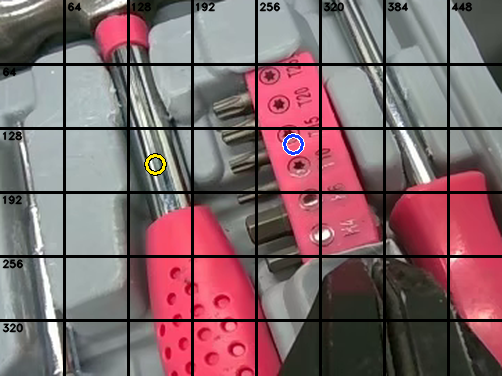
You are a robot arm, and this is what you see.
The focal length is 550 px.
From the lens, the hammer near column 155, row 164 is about 11 cm away.
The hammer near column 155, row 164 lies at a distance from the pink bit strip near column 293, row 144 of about 3 cm.
